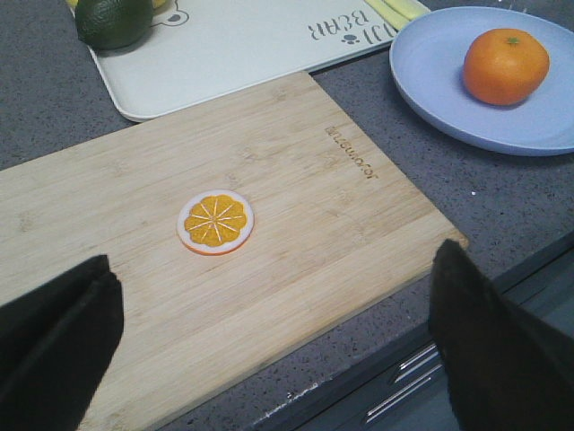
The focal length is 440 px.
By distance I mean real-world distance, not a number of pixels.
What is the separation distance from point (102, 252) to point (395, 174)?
23.5cm

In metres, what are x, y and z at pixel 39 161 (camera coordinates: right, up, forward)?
(-0.206, 0.028, 0.367)

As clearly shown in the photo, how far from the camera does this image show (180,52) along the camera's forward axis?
0.490 meters

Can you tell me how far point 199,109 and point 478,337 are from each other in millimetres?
366

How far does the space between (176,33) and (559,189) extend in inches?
16.72

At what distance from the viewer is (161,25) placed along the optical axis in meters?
0.523

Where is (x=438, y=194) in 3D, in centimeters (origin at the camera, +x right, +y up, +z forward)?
(12.4, 0.1, 36.4)

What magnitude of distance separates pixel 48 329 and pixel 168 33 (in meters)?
0.495

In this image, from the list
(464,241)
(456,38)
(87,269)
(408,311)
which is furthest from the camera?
(456,38)

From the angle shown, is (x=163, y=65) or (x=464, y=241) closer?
(x=464, y=241)

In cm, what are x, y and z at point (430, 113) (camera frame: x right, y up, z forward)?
(12.7, 7.3, 39.2)

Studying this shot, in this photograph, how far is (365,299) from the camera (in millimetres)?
300

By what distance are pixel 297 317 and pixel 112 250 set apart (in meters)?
0.140

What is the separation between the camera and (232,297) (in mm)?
297

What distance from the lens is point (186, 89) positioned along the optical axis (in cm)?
45.1

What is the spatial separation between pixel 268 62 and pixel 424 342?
0.321 metres

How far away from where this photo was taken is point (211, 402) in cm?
26.3

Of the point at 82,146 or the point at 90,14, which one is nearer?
the point at 82,146

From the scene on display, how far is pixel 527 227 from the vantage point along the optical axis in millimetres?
343

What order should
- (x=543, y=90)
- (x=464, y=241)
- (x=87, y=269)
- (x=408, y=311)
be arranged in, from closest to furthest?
(x=87, y=269) < (x=408, y=311) < (x=464, y=241) < (x=543, y=90)

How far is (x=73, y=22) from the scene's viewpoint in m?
0.525

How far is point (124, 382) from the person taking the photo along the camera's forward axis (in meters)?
0.263

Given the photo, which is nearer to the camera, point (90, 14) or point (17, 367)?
point (17, 367)
